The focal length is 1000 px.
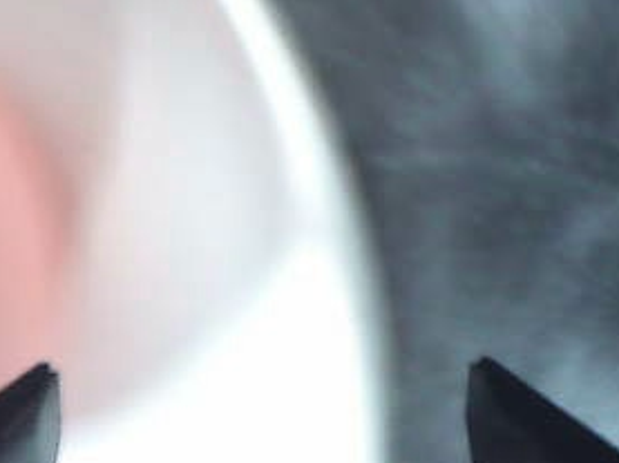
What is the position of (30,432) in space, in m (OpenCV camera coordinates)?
(-0.030, 0.022, 0.109)

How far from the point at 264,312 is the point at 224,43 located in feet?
0.150

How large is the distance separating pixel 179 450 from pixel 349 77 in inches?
3.11

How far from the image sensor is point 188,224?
178 millimetres

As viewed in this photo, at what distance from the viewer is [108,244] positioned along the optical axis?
187 millimetres

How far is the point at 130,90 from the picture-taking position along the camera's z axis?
0.592 ft

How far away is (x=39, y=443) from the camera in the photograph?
4.45 inches

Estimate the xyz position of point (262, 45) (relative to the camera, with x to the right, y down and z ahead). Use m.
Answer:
(-0.007, -0.029, 0.157)

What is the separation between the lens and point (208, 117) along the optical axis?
0.565 ft

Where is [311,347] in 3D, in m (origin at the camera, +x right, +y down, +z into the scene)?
(0.000, 0.019, 0.165)

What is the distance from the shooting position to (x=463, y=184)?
0.459 ft

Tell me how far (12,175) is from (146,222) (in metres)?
0.028

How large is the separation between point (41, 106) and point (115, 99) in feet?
0.059

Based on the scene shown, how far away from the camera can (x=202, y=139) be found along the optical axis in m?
0.174

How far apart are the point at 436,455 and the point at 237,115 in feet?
0.205

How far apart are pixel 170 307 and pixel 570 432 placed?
0.094 meters

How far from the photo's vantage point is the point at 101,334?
0.191 metres

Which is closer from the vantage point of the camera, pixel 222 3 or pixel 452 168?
pixel 452 168

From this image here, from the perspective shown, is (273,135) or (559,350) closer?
(559,350)

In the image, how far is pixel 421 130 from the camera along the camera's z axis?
141 mm
